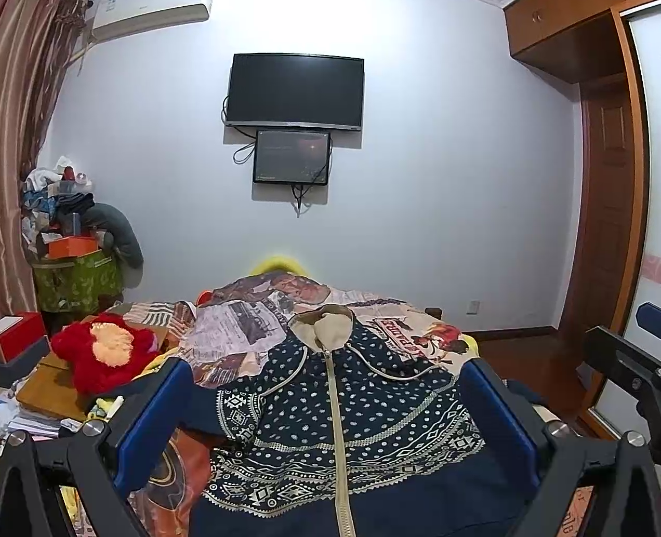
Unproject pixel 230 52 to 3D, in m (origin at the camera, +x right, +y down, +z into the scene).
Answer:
(-0.581, -1.272, 1.490)

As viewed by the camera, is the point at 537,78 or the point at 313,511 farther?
the point at 537,78

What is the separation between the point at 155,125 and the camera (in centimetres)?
154.4

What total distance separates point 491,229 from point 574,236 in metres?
0.833

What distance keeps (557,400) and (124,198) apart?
2766 mm

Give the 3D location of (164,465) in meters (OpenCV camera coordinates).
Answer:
(-0.251, 0.299, 0.368)

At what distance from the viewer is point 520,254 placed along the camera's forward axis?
1.981m

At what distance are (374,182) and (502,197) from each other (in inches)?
35.35

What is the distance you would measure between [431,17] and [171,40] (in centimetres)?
166.9

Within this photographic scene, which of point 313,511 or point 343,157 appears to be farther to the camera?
point 343,157

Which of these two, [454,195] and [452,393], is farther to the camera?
[454,195]

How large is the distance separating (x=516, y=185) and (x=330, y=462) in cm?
210.9

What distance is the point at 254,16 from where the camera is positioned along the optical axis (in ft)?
4.729

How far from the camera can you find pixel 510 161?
181.4 cm

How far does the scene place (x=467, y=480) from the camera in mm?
291

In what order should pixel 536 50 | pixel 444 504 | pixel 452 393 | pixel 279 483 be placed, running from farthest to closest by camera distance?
pixel 536 50 → pixel 452 393 → pixel 279 483 → pixel 444 504

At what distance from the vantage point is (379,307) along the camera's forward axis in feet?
3.336

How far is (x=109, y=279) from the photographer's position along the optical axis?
59.67 inches

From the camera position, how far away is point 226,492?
1.170 ft

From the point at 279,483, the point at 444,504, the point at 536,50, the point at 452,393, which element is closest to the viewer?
the point at 444,504

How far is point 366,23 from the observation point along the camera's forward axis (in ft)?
4.980

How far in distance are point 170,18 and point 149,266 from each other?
1.598 m

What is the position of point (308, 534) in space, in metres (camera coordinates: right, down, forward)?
(-0.021, 0.276, 0.245)
